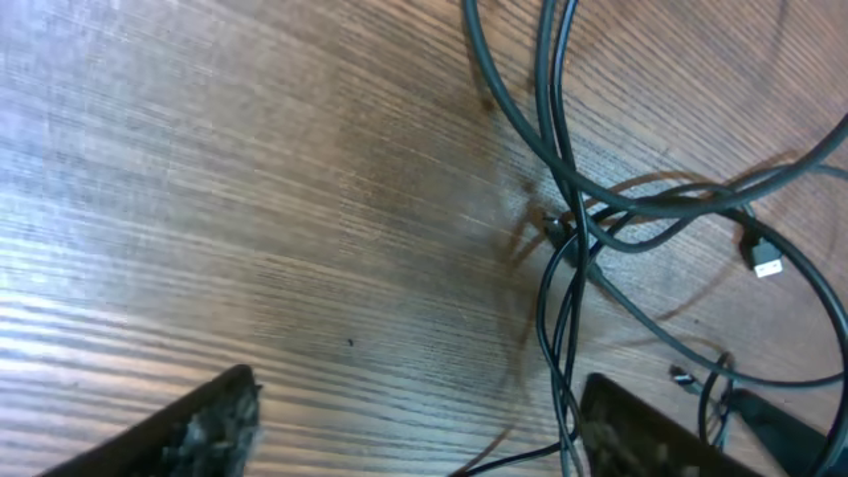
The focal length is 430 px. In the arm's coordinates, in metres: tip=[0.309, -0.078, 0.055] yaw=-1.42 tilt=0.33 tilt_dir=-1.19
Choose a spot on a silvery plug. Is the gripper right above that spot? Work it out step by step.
Silvery plug: at (766, 259)
Where the gripper would land: (362, 264)
Gap right in the picture: about 0.214 m
Gap up in the picture: about -0.024 m
Picture right, in the arm's axes = (cos(yaw), sin(yaw)) = (cos(-1.42), sin(-1.42)) = (0.150, -0.989)
Picture up, in the arm's axes = (-sin(yaw), cos(yaw)) = (0.989, 0.150)
Move = gap right * picture right + gap up * picture up = 0.214 * (0.150, -0.989) + (-0.024) * (0.989, 0.150) = (0.008, -0.215) m
Target = tip + move = (0.309, -0.078) + (0.008, -0.215) = (0.317, -0.293) m
Length of the move = sqrt(0.008^2 + (-0.215)^2) = 0.215 m
Lined up (within 0.02 m)? 0.215 >= 0.02, so no
